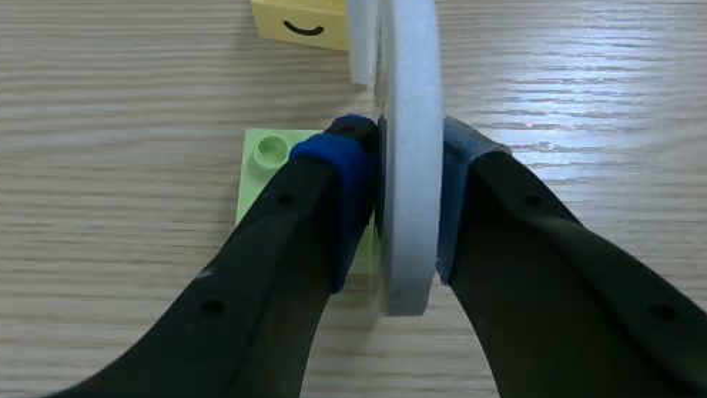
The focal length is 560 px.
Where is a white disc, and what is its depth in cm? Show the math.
Location: (408, 84)
Edges: (385, 144), (442, 144)
Span in the image = 442 − 385 = 57 px
Real span ≈ 1.1 cm
Distance = focal length × real span ÷ span in the image = 560 × 1.1 ÷ 57 = 10.8 cm
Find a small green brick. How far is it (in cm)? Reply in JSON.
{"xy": [265, 150], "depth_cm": 15.8}
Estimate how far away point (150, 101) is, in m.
0.179
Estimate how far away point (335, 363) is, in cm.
14.6
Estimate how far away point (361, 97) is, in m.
0.178
